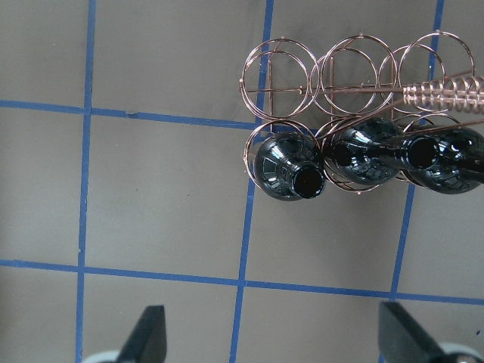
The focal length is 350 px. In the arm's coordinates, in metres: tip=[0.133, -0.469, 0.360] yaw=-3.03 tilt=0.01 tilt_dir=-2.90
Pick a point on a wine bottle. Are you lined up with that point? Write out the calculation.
Wine bottle: at (286, 153)
Spot straight below the gripper: (251, 198)
Offset right in the picture: about 0.032 m
Offset up in the picture: about 0.069 m
Picture right, in the arm's axes = (cos(yaw), sin(yaw)) = (cos(-3.03), sin(-3.03)) = (-0.994, -0.111)
Picture up, in the arm's axes = (-sin(yaw), cos(yaw)) = (0.111, -0.994)
Move = offset right * picture right + offset up * picture up = 0.032 * (-0.994, -0.111) + 0.069 * (0.111, -0.994) = (-0.024, -0.072) m
Target = tip + move = (0.133, -0.469) + (-0.024, -0.072) = (0.109, -0.541) m
Length of the move = sqrt((-0.024)^2 + (-0.072)^2) = 0.076 m
Lined up (within 0.02 m)? 0.076 >= 0.02, so no
